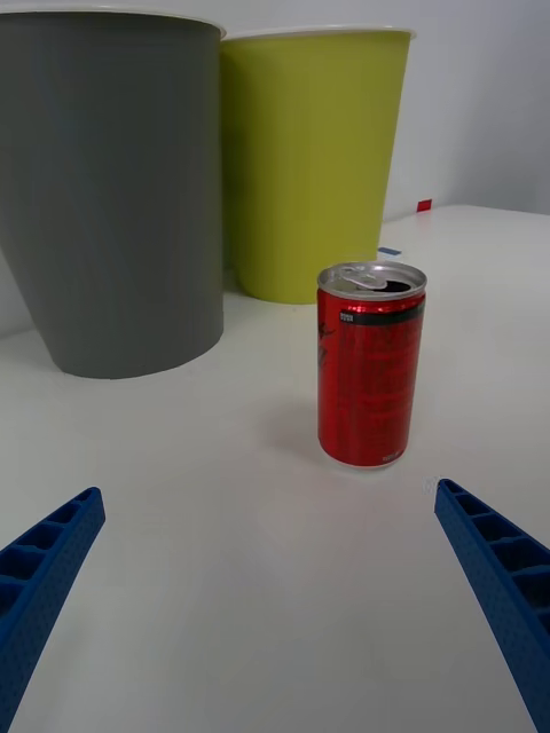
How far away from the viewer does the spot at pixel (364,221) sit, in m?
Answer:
Looks like 0.43 m.
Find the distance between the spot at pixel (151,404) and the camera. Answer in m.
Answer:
Close to 0.32 m.
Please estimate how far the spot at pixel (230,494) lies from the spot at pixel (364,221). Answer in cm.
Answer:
30 cm
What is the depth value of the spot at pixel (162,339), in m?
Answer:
Looks like 0.35 m.
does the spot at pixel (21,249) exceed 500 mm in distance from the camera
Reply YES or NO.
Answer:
NO.
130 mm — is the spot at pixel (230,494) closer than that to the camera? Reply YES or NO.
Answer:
NO.
